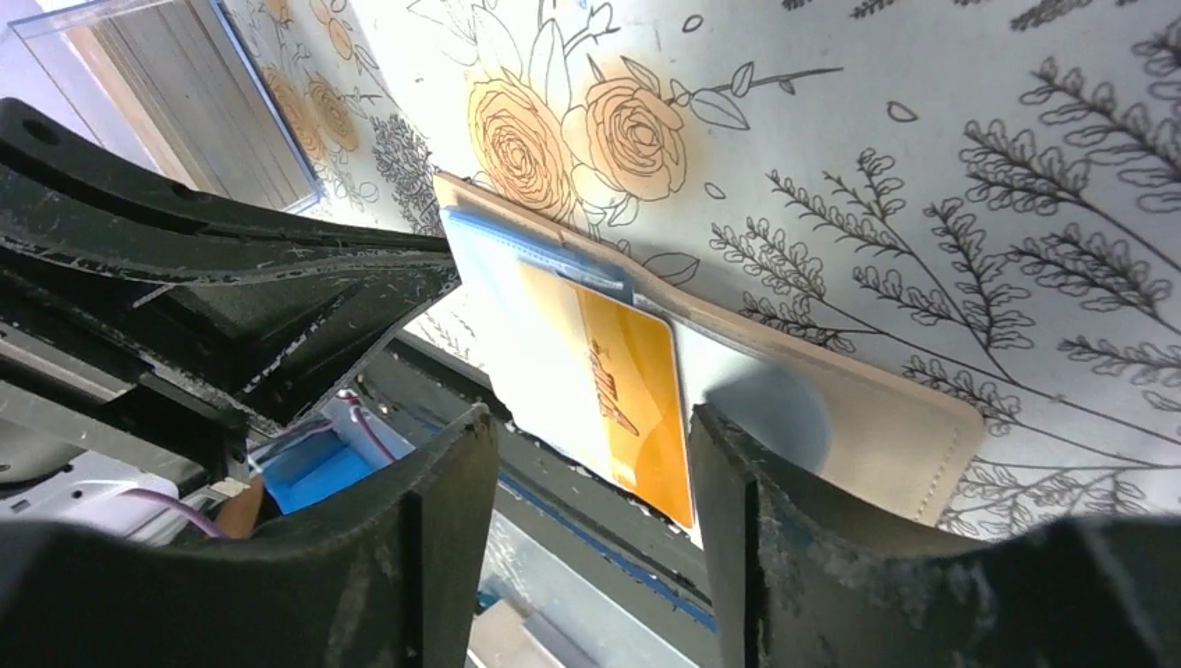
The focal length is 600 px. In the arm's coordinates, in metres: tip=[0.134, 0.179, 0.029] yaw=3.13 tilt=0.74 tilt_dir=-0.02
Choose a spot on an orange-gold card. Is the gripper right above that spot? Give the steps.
Orange-gold card: pixel (605, 348)
Where the gripper would land: (639, 371)
Gap right in the image ≈ -0.012 m
Gap up in the image ≈ 0.000 m
Image right, in the arm's axes = (cos(yaw), sin(yaw)) = (cos(3.13), sin(3.13)) = (-1.000, 0.012)
Image up, in the arm's axes = (-sin(yaw), cos(yaw)) = (-0.012, -1.000)
Move = gap right * image right + gap up * image up = -0.012 * (-1.000, 0.012) + 0.000 * (-0.012, -1.000) = (0.012, 0.000) m
Goal = tip + move = (0.134, 0.179) + (0.012, 0.000) = (0.146, 0.179) m
Length of the move = sqrt(0.012^2 + 0.000^2) = 0.012 m
Lined up (within 0.02 m)? 0.012 < 0.02, so yes
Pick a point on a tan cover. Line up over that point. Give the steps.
Tan cover: pixel (908, 432)
Where the gripper would land: (639, 371)
Gap right in the image ≈ 0.059 m
Gap up in the image ≈ 0.027 m, after correcting for the viewing angle (in raw pixels, the point is below the landing spot)
Image right, in the arm's axes = (cos(yaw), sin(yaw)) = (cos(3.13), sin(3.13)) = (-1.000, 0.012)
Image up, in the arm's axes = (-sin(yaw), cos(yaw)) = (-0.012, -1.000)
Move = gap right * image right + gap up * image up = 0.059 * (-1.000, 0.012) + 0.027 * (-0.012, -1.000) = (-0.059, -0.026) m
Goal = tip + move = (0.134, 0.179) + (-0.059, -0.026) = (0.075, 0.153) m
Length of the move = sqrt((-0.059)^2 + (-0.026)^2) = 0.064 m
Lined up to begin with (within 0.02 m)? 0.064 >= 0.02, so no
